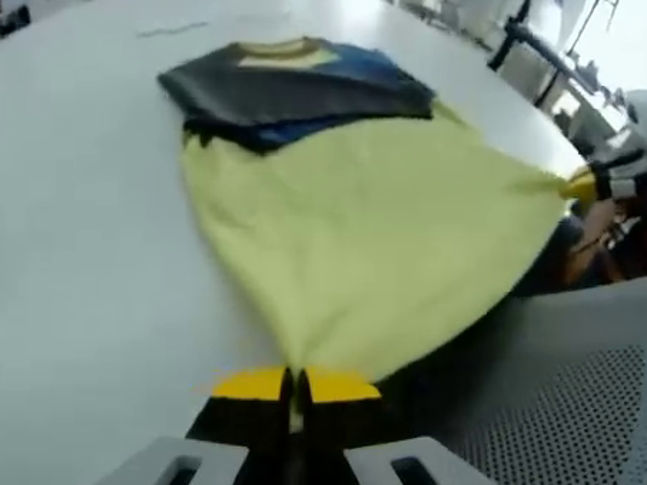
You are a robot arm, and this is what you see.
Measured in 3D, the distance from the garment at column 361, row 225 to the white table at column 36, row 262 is 0.24 m.
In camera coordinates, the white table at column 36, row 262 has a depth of 0.15 m.
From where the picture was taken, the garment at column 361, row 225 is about 0.19 m away.
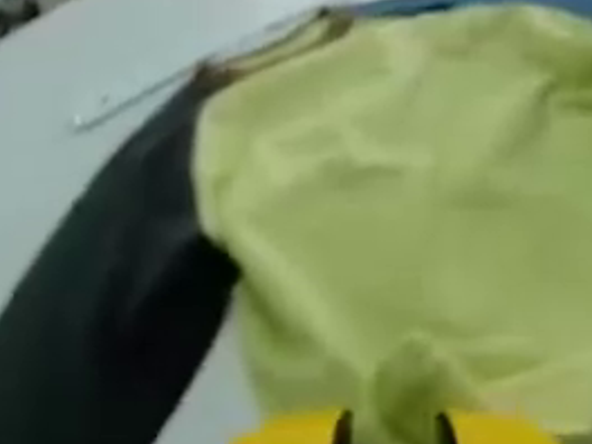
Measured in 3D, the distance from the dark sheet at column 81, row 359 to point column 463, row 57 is 0.27 m.
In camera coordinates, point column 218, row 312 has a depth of 0.19 m.
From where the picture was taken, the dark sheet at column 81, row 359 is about 0.18 m away.
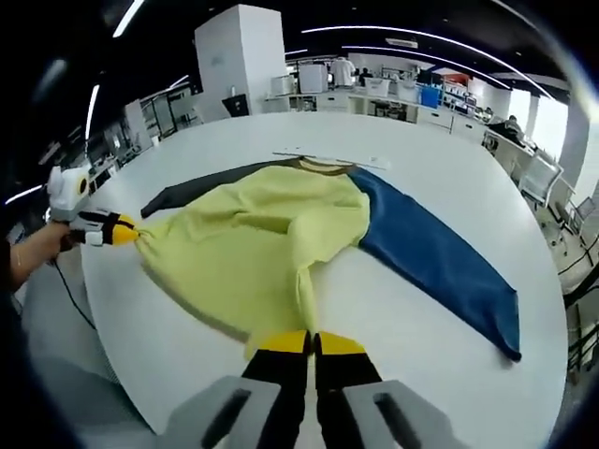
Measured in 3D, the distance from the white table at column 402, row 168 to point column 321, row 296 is 0.34 m.
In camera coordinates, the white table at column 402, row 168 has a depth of 0.38 m.
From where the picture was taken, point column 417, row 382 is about 0.12 m away.
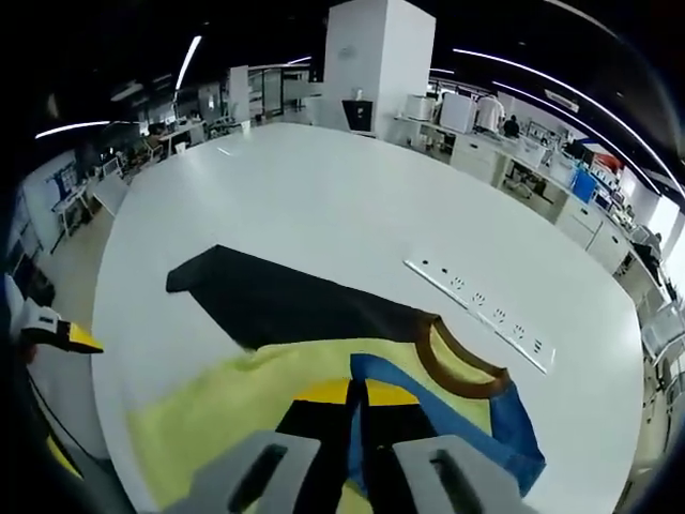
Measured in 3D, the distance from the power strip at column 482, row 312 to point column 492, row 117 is 3.89 m.
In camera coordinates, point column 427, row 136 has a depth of 2.76 m.
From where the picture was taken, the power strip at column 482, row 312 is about 0.29 m away.
